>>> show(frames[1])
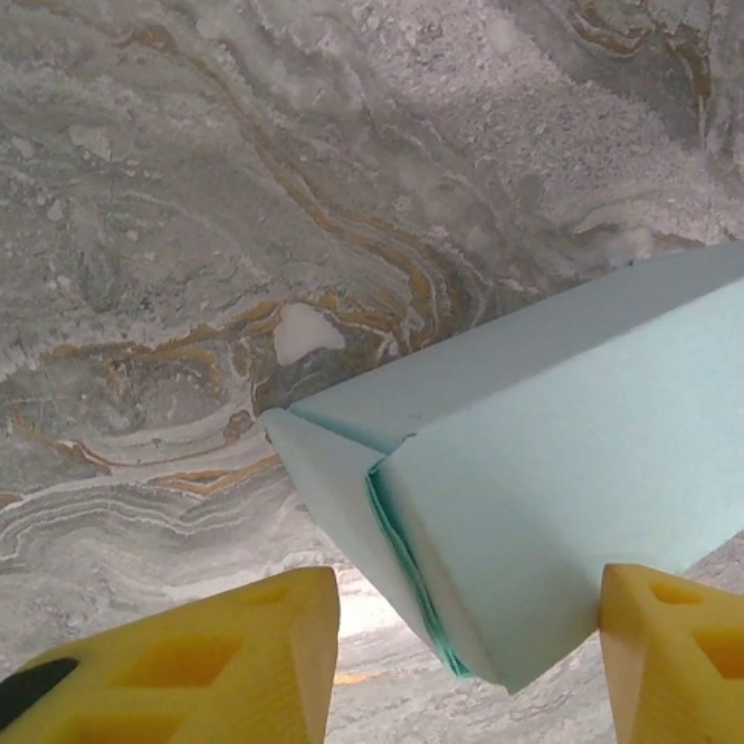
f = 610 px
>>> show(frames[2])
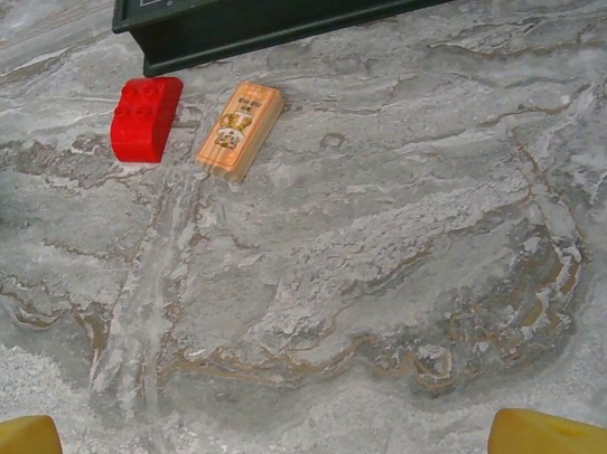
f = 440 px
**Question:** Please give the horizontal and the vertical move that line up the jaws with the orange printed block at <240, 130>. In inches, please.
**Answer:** Just 0.7 in left and 1.4 in up.

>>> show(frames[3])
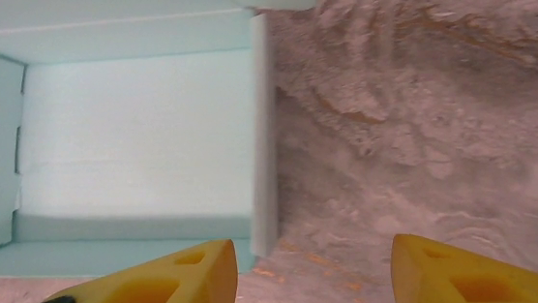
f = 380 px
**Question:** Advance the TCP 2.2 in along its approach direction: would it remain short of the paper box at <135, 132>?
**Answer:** yes

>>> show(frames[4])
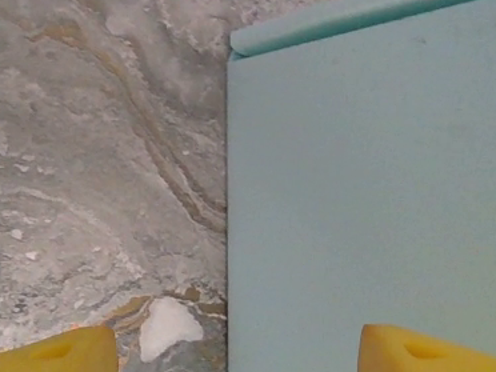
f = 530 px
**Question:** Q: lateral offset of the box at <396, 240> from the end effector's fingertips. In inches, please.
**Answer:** For the box at <396, 240>: 1.5 in right.

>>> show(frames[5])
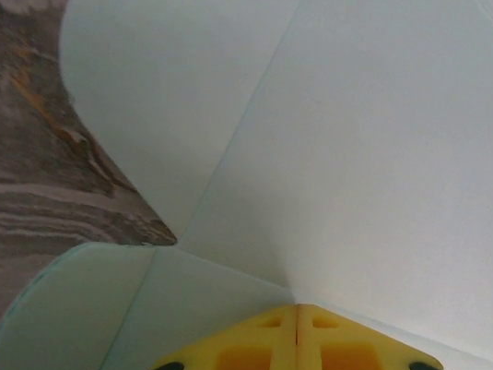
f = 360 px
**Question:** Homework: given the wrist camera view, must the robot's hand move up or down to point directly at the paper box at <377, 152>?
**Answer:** The gripper should go up.

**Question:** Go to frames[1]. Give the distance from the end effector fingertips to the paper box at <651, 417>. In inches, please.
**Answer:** About 1.8 in from the paper box at <651, 417>.

